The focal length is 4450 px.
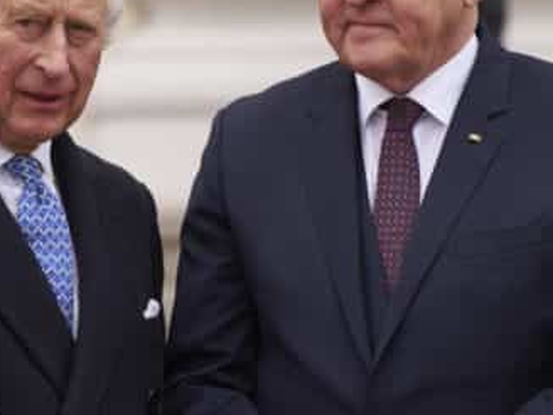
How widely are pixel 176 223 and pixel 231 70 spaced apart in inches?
39.7

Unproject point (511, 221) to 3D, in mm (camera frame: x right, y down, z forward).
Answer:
(267, 16, 5064)

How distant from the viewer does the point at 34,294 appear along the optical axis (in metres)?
4.77

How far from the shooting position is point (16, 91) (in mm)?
4729

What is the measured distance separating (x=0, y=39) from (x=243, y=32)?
208 inches

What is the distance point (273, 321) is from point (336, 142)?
24cm

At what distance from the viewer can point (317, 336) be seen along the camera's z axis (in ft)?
16.7

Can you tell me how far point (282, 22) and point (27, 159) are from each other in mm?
5079

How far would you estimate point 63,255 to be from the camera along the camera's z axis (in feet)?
16.1

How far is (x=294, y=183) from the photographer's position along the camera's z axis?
5.27m

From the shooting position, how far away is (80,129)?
389 inches

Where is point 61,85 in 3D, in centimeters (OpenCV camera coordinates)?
(-23, -13, 471)

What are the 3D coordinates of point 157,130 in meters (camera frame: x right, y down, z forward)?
(-0.26, -0.17, 9.68)

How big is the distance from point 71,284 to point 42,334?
0.15 m

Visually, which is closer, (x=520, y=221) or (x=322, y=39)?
(x=520, y=221)

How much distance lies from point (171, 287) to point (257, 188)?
128 inches

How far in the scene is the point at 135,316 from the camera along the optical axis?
16.5ft

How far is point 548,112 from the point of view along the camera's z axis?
5.23 metres

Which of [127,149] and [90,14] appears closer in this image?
[90,14]

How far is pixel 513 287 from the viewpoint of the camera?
5.02 metres

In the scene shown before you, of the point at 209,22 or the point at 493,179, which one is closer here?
the point at 493,179
